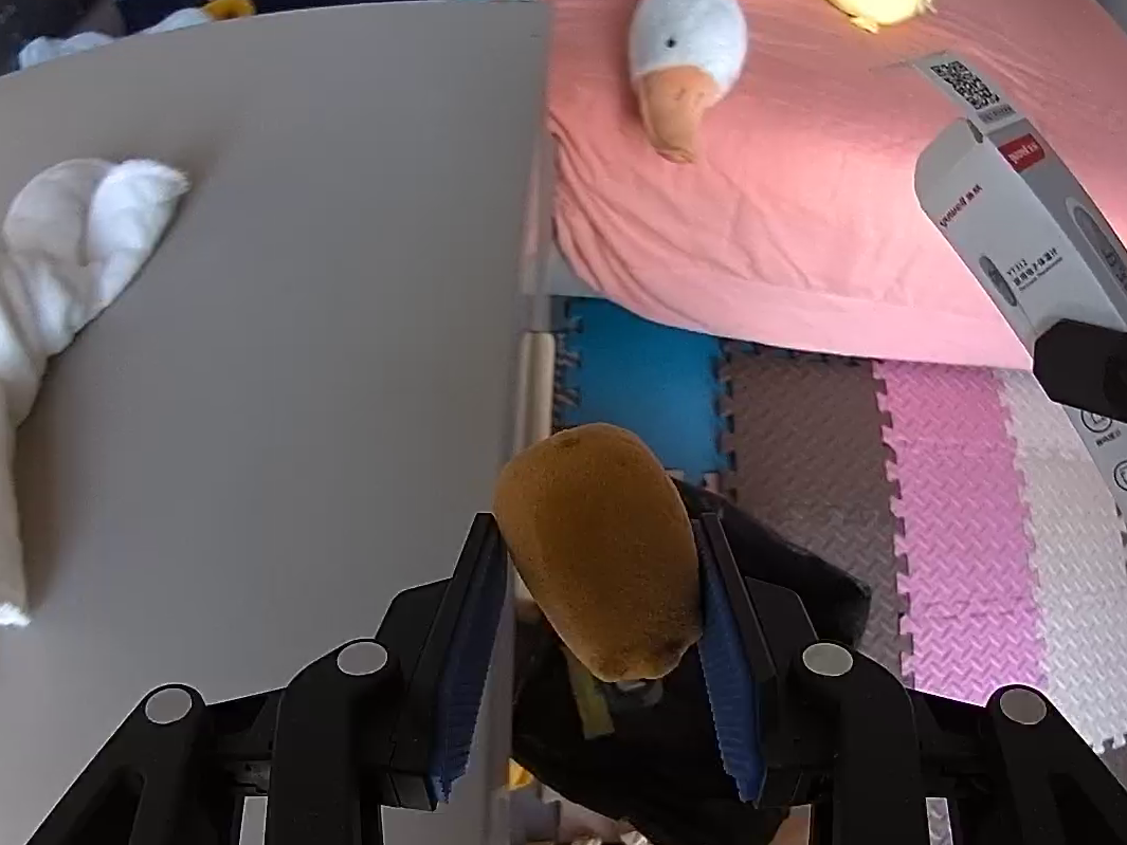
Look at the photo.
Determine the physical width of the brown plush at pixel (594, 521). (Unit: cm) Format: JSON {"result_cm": 2.7}
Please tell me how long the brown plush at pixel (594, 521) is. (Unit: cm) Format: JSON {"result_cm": 4.3}
